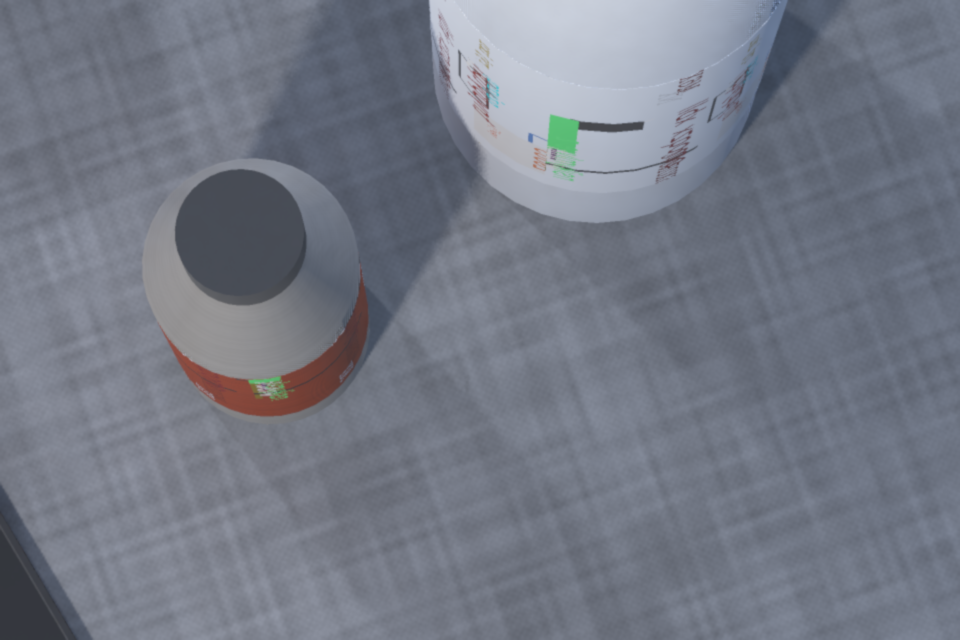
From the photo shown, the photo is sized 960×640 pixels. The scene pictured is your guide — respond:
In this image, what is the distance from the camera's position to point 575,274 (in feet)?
3.132

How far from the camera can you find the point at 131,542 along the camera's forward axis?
942 mm

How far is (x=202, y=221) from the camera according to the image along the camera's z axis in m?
0.822

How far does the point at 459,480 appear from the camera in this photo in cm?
94.5

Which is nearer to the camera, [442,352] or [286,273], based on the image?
[286,273]

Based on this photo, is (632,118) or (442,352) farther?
(442,352)

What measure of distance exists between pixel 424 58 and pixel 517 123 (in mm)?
105

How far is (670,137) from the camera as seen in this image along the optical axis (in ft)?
2.839

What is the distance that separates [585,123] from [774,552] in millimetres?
158

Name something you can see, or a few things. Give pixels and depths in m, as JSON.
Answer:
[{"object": "bottle", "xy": [258, 289], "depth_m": 0.820}]

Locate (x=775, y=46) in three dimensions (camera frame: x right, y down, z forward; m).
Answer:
(0.080, -0.074, 0.965)

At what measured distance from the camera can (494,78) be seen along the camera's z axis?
2.742 feet

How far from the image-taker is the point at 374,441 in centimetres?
94.7

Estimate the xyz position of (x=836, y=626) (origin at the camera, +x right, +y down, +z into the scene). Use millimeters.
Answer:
(94, 81, 939)

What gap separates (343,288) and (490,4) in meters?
0.108

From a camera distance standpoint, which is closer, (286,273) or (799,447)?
(286,273)

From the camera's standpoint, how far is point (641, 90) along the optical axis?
80.7 cm

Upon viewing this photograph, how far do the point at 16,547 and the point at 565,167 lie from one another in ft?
0.587
